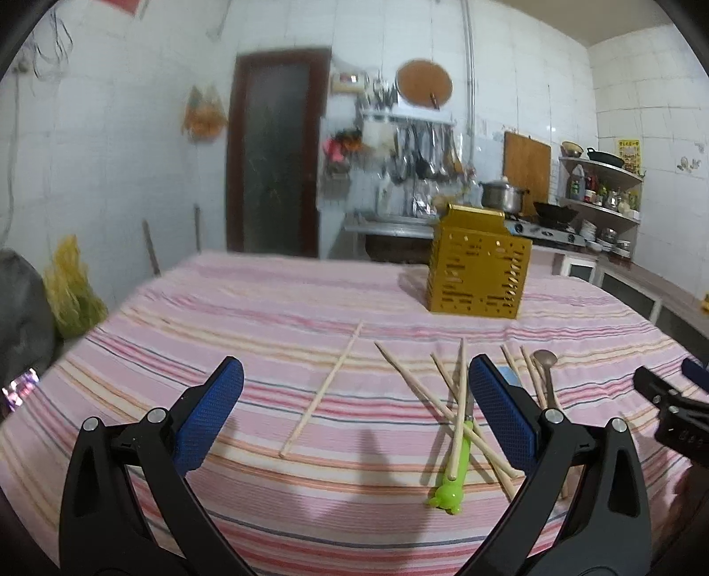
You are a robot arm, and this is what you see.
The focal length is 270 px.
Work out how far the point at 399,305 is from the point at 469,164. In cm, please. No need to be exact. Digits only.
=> 149
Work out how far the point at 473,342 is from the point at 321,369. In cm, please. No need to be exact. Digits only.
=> 19
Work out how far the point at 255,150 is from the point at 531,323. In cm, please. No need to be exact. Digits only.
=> 173
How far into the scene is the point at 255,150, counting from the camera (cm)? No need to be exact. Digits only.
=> 153
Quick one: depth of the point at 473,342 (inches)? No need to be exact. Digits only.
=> 12
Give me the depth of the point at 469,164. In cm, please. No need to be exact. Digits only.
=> 150
